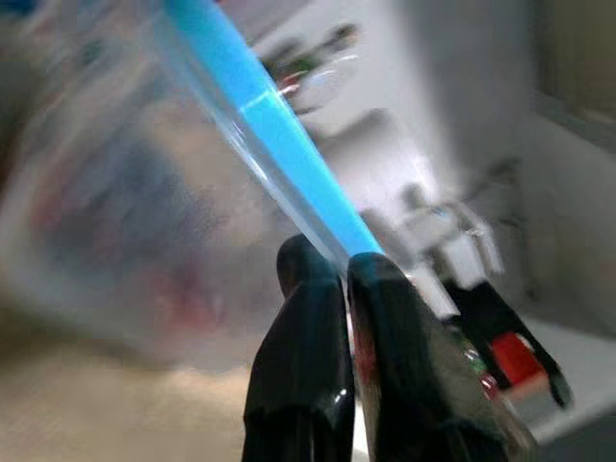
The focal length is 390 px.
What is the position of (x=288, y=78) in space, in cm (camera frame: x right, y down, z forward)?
(-2.9, -20.9, 53.2)

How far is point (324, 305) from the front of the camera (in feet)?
0.24

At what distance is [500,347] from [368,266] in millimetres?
1070

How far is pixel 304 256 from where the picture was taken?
0.09 m

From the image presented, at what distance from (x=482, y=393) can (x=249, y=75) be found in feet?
0.23

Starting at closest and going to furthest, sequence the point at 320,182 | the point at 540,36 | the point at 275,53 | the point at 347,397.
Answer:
the point at 347,397 < the point at 320,182 < the point at 275,53 < the point at 540,36

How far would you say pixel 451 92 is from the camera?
0.84m

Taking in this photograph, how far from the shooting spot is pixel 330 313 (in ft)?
0.23

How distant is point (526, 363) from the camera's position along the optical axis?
0.96 meters

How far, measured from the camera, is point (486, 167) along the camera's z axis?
1.00 m

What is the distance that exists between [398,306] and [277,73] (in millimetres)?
526

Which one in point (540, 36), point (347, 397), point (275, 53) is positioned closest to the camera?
point (347, 397)

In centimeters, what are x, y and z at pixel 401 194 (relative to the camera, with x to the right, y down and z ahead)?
(13.4, -5.4, 56.9)

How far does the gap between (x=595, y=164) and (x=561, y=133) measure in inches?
3.99

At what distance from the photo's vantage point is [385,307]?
7.0 cm

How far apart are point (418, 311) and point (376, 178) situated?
1.633ft

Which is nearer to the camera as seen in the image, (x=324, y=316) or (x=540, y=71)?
(x=324, y=316)

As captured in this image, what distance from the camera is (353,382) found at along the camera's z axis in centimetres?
6.3

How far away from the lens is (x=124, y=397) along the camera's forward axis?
15.1 cm

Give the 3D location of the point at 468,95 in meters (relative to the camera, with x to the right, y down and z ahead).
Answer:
(0.346, -0.298, 0.849)

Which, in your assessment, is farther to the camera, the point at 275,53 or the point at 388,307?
the point at 275,53

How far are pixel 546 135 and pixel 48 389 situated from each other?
3.623ft

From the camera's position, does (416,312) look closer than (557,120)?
Yes
